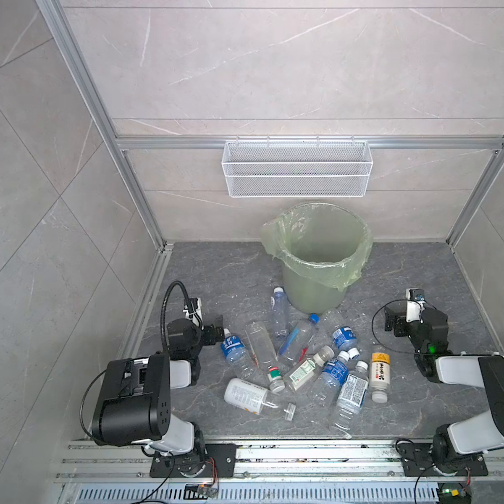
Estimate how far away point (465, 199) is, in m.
1.110
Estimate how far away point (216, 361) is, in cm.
91.9
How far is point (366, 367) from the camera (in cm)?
86.6
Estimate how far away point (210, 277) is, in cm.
112.1
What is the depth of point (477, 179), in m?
1.047
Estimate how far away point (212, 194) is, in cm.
108.7
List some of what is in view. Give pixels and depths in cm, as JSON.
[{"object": "white wire mesh shelf", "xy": [294, 173], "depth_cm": 95.3}, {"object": "purple Ganten water bottle", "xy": [279, 305], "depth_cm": 102.8}, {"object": "green plastic bin liner", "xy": [326, 241], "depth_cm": 104.5}, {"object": "grey mesh waste bin", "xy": [310, 295], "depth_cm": 87.2}, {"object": "clear bottle blue cap", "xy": [300, 334], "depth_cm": 95.7}]
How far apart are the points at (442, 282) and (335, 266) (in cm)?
54.8
